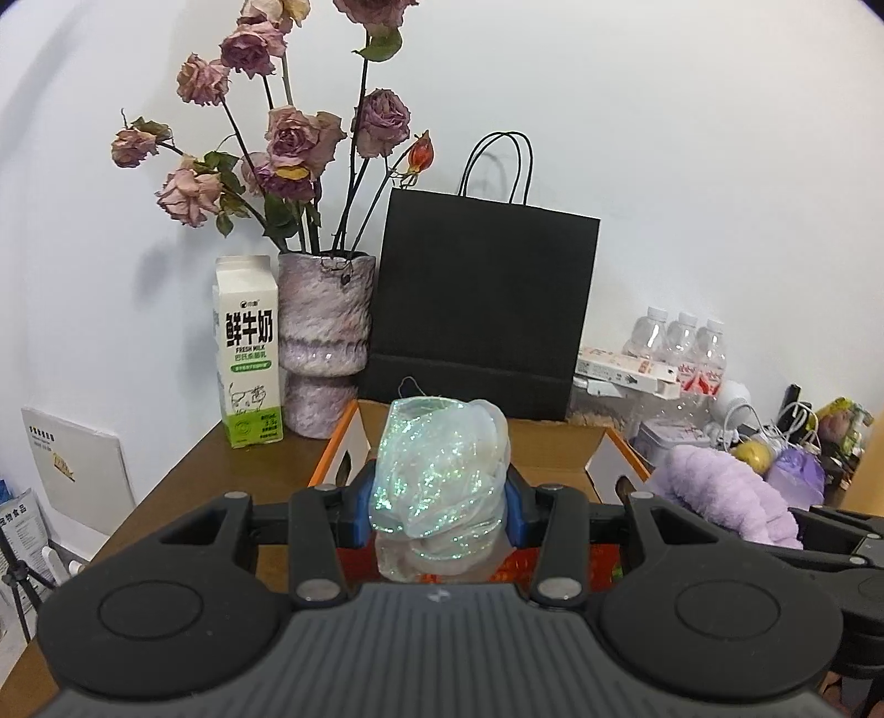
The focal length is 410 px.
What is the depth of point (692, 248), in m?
0.551
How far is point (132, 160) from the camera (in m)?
0.352
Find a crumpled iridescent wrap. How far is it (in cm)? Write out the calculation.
Pixel: (440, 475)
Edges: (372, 489), (504, 489)
Apparent span = 504 - 372 = 132 px
Physical span ≈ 4.0 cm
Distance = focal length · physical span / apparent span = 410 · 4.0 / 132 = 12.4 cm
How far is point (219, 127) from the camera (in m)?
0.499
